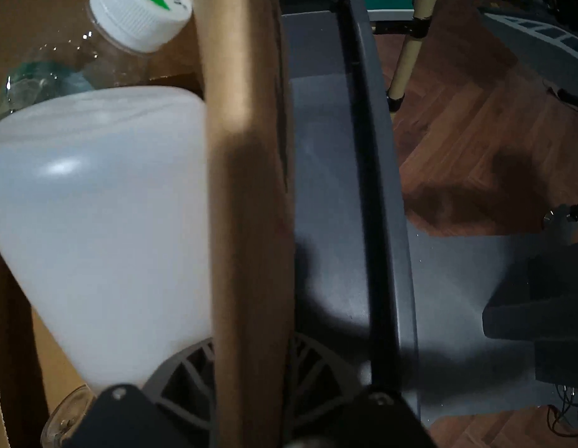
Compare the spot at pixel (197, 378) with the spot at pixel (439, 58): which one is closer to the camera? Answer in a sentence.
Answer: In the depth comparison of the spot at pixel (197, 378) and the spot at pixel (439, 58), the closer one is the spot at pixel (197, 378).
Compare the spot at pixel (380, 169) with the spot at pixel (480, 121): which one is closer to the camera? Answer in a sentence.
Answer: In the depth comparison of the spot at pixel (380, 169) and the spot at pixel (480, 121), the closer one is the spot at pixel (380, 169).
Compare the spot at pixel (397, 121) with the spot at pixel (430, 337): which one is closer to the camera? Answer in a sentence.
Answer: In the depth comparison of the spot at pixel (397, 121) and the spot at pixel (430, 337), the closer one is the spot at pixel (430, 337).
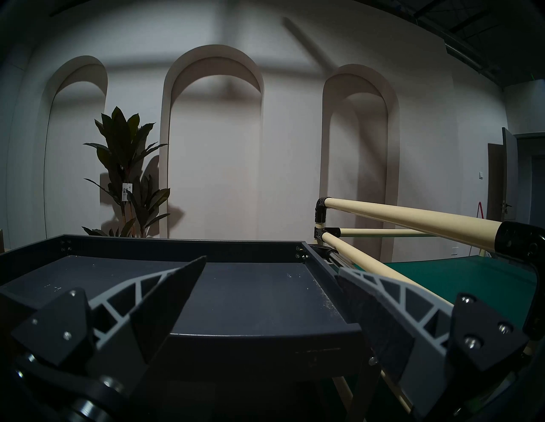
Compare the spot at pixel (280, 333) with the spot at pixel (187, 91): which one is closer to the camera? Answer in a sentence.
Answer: In the depth comparison of the spot at pixel (280, 333) and the spot at pixel (187, 91), the closer one is the spot at pixel (280, 333).
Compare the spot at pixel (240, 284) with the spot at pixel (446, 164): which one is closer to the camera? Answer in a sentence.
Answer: In the depth comparison of the spot at pixel (240, 284) and the spot at pixel (446, 164), the closer one is the spot at pixel (240, 284).
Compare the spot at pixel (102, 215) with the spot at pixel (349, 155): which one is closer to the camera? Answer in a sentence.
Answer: In the depth comparison of the spot at pixel (102, 215) and the spot at pixel (349, 155), the closer one is the spot at pixel (102, 215).
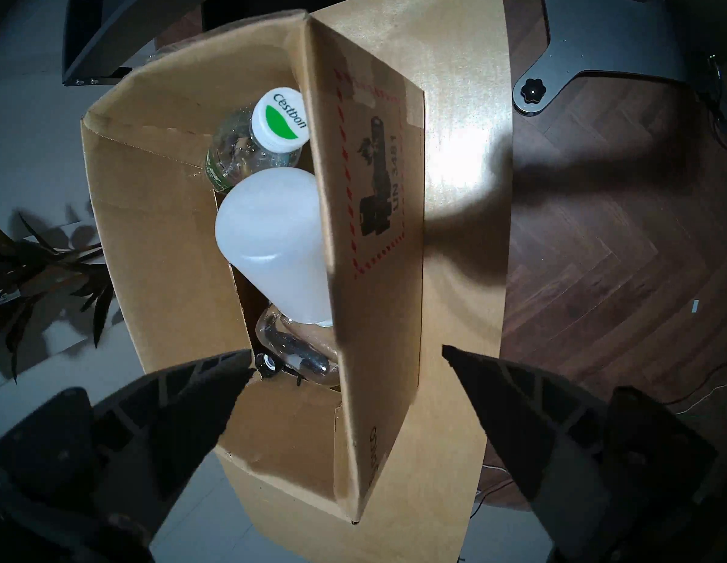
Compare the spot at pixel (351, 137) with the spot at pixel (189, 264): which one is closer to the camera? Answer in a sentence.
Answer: In the depth comparison of the spot at pixel (351, 137) and the spot at pixel (189, 264), the closer one is the spot at pixel (351, 137).
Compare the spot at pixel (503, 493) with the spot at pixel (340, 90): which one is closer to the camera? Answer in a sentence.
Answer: In the depth comparison of the spot at pixel (503, 493) and the spot at pixel (340, 90), the closer one is the spot at pixel (340, 90).
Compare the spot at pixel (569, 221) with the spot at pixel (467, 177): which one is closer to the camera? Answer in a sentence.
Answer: In the depth comparison of the spot at pixel (569, 221) and the spot at pixel (467, 177), the closer one is the spot at pixel (467, 177).
